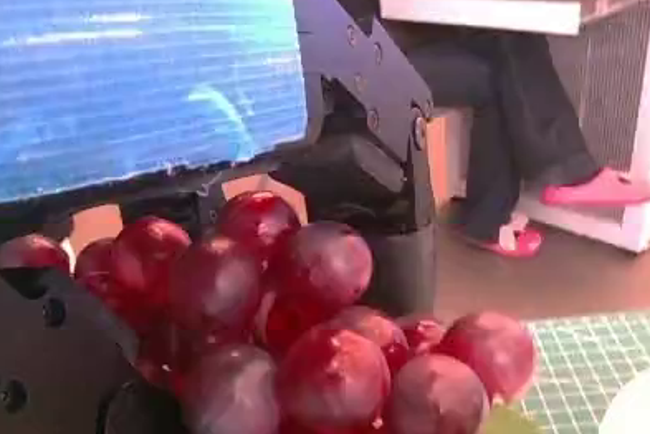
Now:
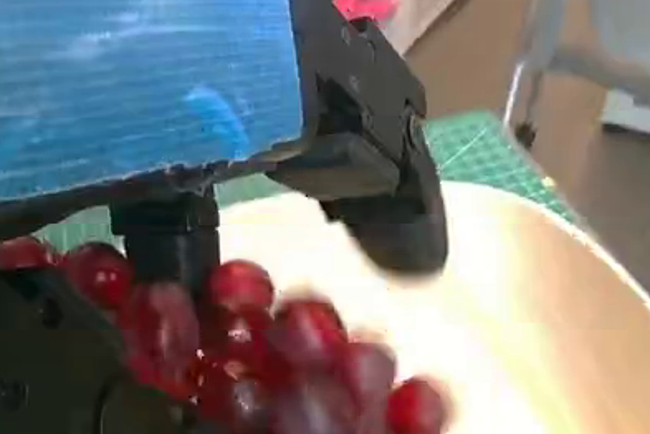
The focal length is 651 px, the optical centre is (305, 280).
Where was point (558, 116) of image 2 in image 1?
out of view
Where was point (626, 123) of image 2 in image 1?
out of view
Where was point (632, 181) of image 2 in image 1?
out of view
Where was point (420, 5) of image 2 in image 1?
out of view
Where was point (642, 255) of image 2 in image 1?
out of view
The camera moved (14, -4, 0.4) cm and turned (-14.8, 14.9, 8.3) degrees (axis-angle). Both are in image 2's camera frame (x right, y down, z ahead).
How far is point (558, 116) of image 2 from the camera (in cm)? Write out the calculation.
In image 1: out of view, so can't triangulate
Estimated depth ≈ 166.3 cm
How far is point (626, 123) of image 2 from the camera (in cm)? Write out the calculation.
In image 1: out of view, so can't triangulate
Estimated depth ≈ 161.9 cm
